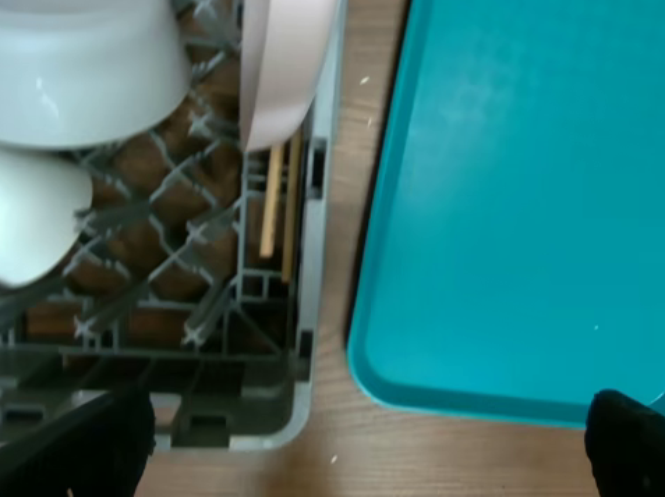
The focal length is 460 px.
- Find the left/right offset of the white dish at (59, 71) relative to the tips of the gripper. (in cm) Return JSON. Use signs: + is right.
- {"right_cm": -12.0}
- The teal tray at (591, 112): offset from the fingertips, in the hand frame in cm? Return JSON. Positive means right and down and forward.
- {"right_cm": 16.2, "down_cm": -1.7, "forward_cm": 27.0}
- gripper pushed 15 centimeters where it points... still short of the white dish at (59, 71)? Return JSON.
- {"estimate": false}
